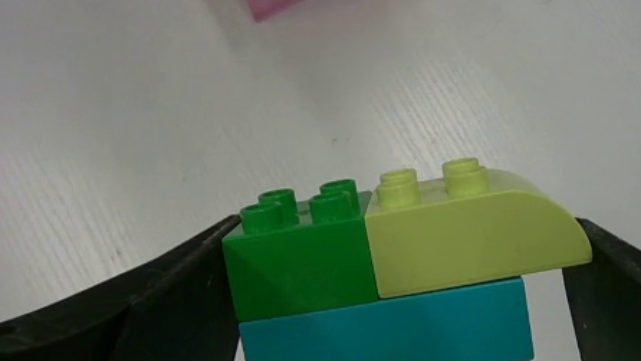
Sliding the dark green brick at (298, 256) straight sideways in the image until it meets the yellow-green brick at (473, 225), which direction would it travel: right or left?
A. left B. right
Answer: B.
If the dark green brick at (298, 256) and the yellow-green brick at (473, 225) were swept rightward together in the camera's view, which of the dark green brick at (298, 256) or the yellow-green brick at (473, 225) would be at the back, liable to be bumped from behind?
A. the dark green brick B. the yellow-green brick
Answer: A.
